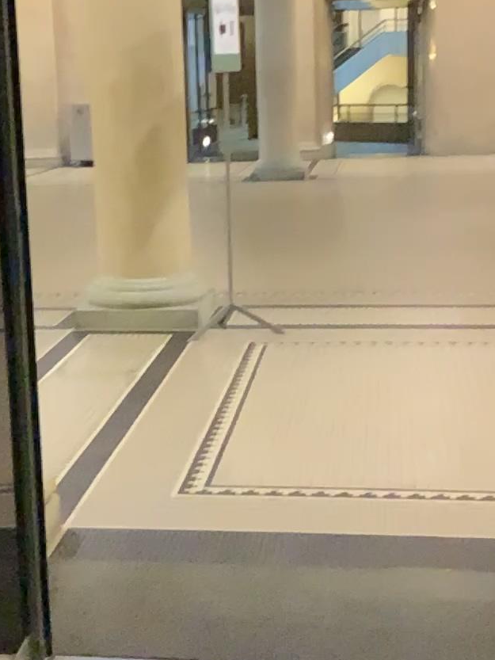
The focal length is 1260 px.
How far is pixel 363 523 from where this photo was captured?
396 cm

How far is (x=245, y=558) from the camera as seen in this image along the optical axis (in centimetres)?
372

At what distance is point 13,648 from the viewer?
9.85ft

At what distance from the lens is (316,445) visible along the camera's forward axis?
15.4 feet

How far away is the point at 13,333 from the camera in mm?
2832

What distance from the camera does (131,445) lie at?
4734mm
